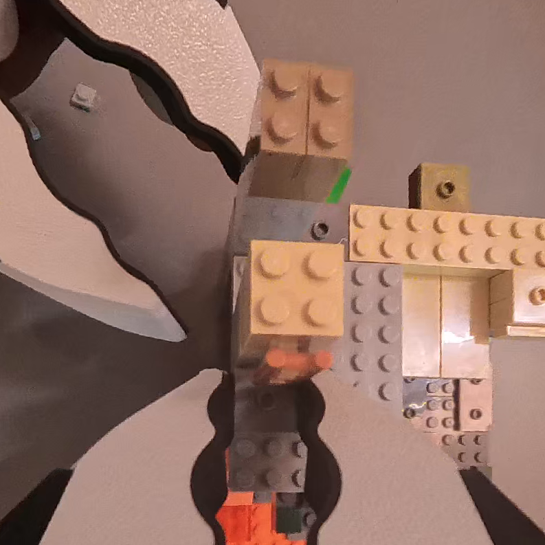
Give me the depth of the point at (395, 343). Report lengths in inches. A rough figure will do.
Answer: around 6 inches
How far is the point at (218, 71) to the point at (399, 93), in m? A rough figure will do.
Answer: around 0.16 meters
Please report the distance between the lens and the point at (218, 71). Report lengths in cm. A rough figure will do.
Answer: around 16 centimeters
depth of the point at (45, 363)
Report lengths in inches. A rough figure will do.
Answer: around 9 inches
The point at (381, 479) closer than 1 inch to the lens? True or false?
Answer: false
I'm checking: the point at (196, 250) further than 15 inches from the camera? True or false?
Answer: false
